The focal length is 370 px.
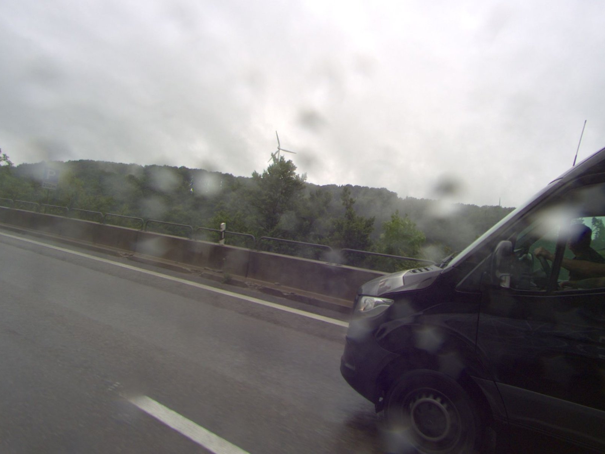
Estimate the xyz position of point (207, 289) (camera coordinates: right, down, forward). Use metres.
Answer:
(-2.09, 1.33, 8.33)

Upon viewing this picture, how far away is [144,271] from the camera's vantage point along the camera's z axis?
388 inches

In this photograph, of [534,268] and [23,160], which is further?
[23,160]

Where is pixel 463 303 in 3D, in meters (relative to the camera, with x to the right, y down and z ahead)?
(1.13, 0.52, 2.55)

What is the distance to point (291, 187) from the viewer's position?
2080 cm

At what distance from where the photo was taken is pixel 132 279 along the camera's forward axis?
8.70 m

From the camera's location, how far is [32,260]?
55.5 feet

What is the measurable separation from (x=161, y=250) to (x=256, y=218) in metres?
8.82

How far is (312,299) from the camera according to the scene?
802 cm

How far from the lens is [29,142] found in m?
16.1

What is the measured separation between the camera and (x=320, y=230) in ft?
64.9

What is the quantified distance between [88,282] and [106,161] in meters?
12.4

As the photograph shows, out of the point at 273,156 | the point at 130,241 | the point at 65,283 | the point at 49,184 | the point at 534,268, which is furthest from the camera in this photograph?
the point at 273,156

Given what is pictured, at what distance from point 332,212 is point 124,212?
16845 mm

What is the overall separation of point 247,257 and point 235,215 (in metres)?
8.69

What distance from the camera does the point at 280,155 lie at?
2233 cm

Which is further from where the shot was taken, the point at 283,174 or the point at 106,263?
the point at 283,174

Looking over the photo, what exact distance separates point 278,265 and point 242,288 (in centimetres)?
107

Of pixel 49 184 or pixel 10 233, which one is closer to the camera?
pixel 10 233

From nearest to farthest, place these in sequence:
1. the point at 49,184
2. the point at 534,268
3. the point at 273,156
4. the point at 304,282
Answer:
the point at 534,268
the point at 304,282
the point at 49,184
the point at 273,156

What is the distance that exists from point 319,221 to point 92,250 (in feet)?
33.3

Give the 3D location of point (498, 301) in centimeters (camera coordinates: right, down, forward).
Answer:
(128, 47, 235)

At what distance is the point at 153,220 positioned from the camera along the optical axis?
42.0 feet
